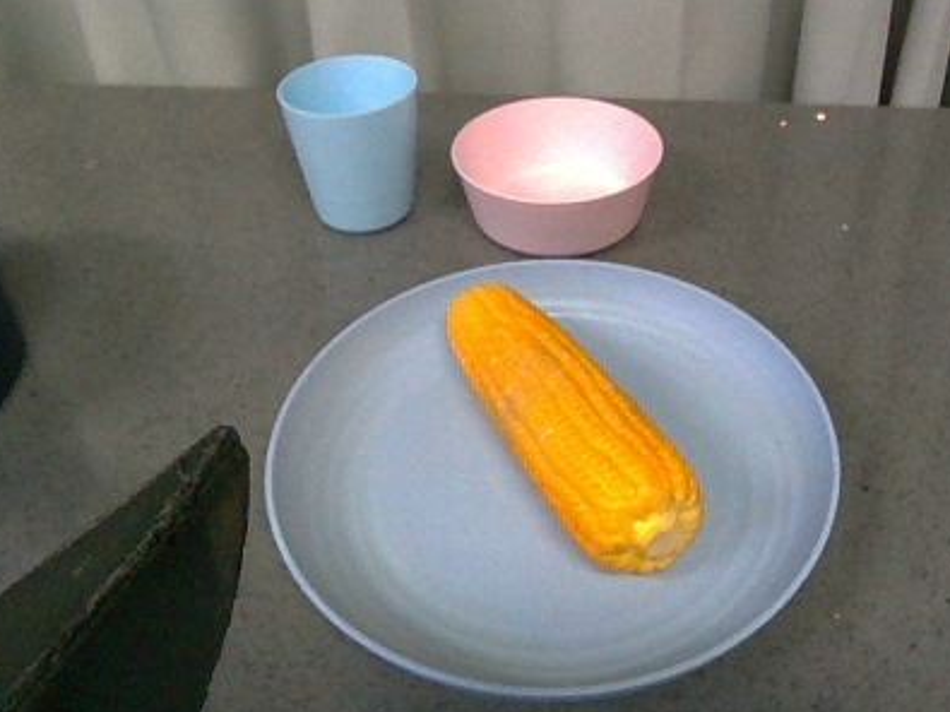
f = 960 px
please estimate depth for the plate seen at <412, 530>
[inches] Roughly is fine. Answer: Somewhere near 15 inches.
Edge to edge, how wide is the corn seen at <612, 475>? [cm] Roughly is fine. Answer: 5 centimeters
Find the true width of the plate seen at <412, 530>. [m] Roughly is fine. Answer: About 0.22 meters.
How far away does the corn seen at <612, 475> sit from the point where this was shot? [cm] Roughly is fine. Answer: It's 34 centimeters away.
